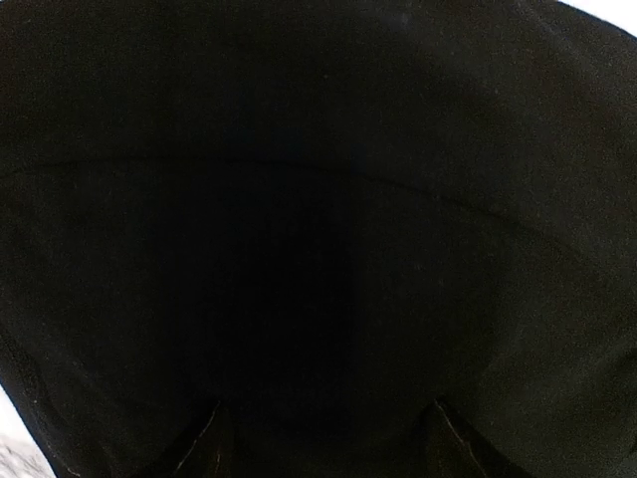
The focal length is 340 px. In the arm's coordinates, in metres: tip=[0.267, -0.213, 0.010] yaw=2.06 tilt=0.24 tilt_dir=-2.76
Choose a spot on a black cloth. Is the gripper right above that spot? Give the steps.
Black cloth: at (311, 281)
Spot straight below the gripper: (327, 415)
Error right in the image ≈ -0.004 m
Error up in the image ≈ 0.044 m
Image right, in the arm's axes = (cos(yaw), sin(yaw)) = (cos(2.06), sin(2.06)) = (-0.470, 0.883)
Image up, in the arm's axes = (-sin(yaw), cos(yaw)) = (-0.883, -0.470)
Move = error right · image right + error up · image up = -0.004 · (-0.470, 0.883) + 0.044 · (-0.883, -0.470) = (-0.037, -0.024) m
Target = tip + move = (0.267, -0.213) + (-0.037, -0.024) = (0.230, -0.237) m
Length of the move = √((-0.037)² + (-0.024)²) = 0.044 m
Lined up (within 0.02 m)? 0.044 ≥ 0.02, so no
